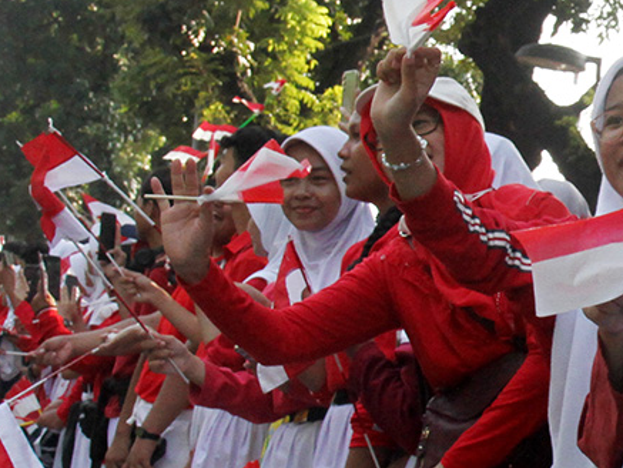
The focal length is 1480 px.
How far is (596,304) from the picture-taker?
230 centimetres

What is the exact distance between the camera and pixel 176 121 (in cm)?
1587

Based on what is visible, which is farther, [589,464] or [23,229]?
[23,229]

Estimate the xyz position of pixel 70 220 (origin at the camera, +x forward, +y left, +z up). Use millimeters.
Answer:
(5623, 881, 51)

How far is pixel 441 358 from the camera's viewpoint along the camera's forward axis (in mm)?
3564

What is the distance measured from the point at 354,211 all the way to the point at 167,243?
4.37 feet

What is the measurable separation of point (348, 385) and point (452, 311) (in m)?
0.74

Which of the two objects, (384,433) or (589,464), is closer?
(589,464)

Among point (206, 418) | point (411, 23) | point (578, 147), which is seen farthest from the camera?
point (578, 147)

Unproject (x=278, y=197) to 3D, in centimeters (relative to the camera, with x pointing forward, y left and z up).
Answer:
(408, 9, 10)

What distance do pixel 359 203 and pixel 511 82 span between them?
27.8 feet

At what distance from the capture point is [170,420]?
631 centimetres

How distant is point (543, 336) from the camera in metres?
3.11

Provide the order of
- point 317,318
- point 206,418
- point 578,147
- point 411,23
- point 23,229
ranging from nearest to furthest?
point 411,23 → point 317,318 → point 206,418 → point 578,147 → point 23,229

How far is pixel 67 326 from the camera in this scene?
9.60m

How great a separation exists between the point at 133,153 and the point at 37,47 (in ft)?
17.1

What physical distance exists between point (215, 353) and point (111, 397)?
7.53 feet

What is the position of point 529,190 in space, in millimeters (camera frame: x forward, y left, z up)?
(3682, -547, 109)

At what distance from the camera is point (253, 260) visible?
602cm

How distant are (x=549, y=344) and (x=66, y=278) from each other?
7596 mm

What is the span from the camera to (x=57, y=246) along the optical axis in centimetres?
723

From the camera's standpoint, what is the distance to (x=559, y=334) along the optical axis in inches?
113
